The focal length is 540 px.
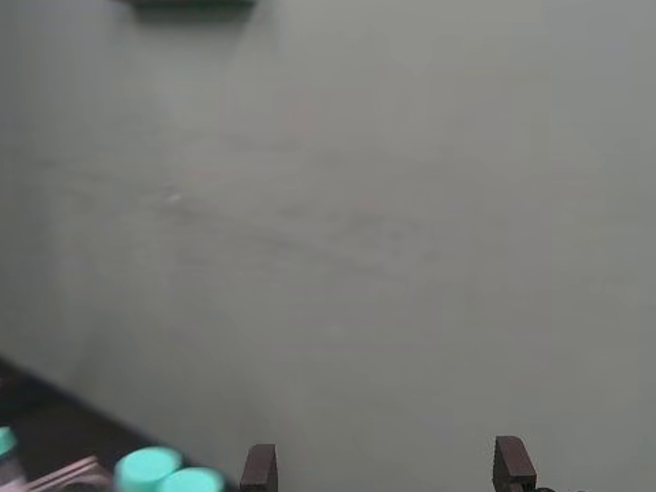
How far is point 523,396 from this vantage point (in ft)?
2.049

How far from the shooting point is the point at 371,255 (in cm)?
72.5

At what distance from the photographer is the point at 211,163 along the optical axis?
890 mm

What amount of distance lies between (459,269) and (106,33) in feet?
2.524

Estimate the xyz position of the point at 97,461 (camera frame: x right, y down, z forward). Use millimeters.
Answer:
(-229, 215, 541)

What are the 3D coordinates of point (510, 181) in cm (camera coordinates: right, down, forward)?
(20.1, -7.1, 58.6)

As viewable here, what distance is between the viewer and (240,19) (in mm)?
799

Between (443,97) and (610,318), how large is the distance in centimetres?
30.5

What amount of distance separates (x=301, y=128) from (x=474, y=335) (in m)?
0.364

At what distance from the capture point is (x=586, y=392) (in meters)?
0.575

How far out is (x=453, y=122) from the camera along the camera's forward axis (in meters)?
0.615

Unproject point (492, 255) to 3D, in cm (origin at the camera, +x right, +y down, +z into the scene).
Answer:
(19.1, 1.1, 61.6)

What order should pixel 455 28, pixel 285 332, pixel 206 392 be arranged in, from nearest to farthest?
pixel 455 28 < pixel 285 332 < pixel 206 392

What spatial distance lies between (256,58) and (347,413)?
1.771ft

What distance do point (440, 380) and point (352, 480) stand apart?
261mm

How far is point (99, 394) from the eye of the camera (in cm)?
125.0

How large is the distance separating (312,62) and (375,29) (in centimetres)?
10.5

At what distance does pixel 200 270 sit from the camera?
95.6cm

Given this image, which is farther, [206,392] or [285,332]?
[206,392]

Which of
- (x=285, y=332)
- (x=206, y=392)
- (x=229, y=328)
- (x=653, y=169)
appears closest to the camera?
(x=653, y=169)

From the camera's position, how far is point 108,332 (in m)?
1.188

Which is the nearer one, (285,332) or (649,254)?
(649,254)

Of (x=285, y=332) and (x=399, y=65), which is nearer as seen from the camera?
(x=399, y=65)
